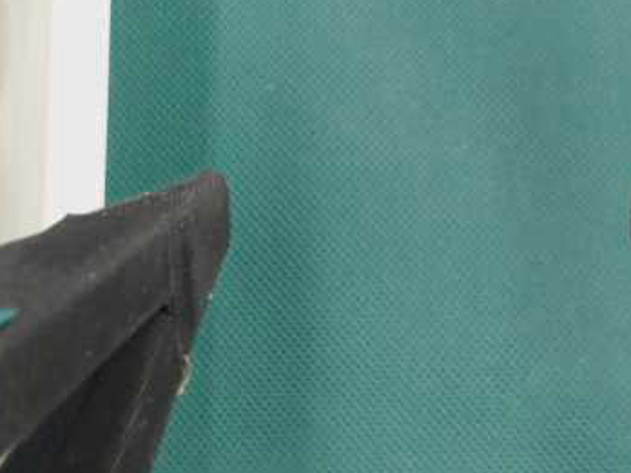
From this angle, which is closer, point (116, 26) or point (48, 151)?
point (48, 151)

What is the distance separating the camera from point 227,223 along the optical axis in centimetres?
17.0

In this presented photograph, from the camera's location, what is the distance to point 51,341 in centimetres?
11.0

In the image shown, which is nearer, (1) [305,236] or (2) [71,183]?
(2) [71,183]

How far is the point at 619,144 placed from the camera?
0.775 feet

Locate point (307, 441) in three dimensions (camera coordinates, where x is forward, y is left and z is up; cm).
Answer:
(23.3, 0.2, -4.1)

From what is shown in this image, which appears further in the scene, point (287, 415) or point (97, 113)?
point (287, 415)

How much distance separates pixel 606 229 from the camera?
0.768 feet

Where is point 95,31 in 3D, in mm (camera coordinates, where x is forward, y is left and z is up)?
(206, 39, 36)

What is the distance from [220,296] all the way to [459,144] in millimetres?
58

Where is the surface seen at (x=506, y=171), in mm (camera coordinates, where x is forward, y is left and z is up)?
(237, -40, 13)

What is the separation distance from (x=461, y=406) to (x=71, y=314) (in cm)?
13.2

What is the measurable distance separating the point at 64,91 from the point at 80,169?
1.4cm

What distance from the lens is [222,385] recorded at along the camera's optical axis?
236mm

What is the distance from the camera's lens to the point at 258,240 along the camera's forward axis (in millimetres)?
239

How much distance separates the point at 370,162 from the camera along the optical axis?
239mm

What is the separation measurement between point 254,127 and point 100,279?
12.5 centimetres

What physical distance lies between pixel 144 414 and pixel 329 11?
4.99 inches

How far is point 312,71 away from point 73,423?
12.2 cm

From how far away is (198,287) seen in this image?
6.23 inches

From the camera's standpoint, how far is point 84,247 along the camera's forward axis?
0.128 m
